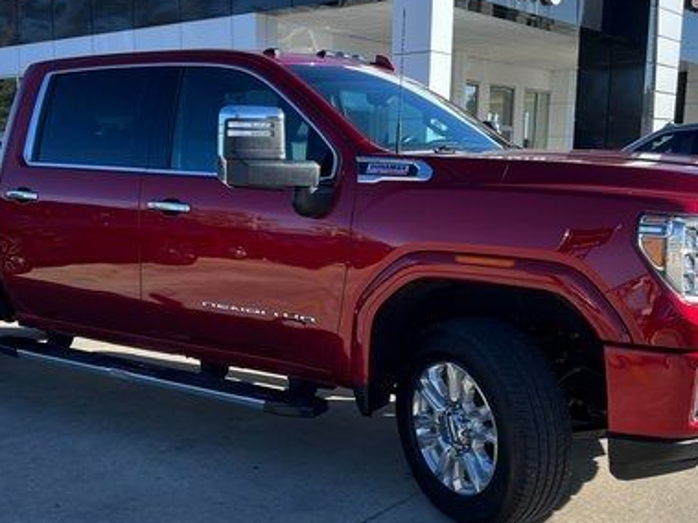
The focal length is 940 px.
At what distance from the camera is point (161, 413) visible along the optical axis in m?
5.54

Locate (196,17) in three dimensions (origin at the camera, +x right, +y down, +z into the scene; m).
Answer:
(-2.76, -4.37, 17.11)

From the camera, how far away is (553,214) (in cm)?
354

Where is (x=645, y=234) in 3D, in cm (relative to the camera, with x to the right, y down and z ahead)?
(102, -9, 337)

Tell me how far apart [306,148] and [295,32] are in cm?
1352

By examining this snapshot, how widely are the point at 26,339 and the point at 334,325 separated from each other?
238 cm

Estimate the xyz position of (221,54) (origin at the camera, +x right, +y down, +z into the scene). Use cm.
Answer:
(-64, -104, 479)

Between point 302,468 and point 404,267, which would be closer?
point 404,267

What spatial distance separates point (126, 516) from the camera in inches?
156

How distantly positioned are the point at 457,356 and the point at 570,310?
470 millimetres

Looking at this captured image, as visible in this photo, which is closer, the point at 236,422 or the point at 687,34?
the point at 236,422

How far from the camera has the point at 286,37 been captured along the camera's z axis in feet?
56.7

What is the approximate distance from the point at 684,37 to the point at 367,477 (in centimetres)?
1909

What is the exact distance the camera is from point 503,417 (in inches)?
144

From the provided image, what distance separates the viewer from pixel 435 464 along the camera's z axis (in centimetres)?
404

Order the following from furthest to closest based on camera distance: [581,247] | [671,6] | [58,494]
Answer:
1. [671,6]
2. [58,494]
3. [581,247]

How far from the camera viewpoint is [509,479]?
3.68 m

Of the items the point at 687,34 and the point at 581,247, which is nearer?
the point at 581,247

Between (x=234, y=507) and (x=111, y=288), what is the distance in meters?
1.49

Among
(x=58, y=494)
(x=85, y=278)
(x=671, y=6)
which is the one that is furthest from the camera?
(x=671, y=6)

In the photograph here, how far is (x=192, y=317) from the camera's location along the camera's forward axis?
4677 mm

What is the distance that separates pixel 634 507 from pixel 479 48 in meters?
18.1

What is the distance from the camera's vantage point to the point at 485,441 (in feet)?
12.6
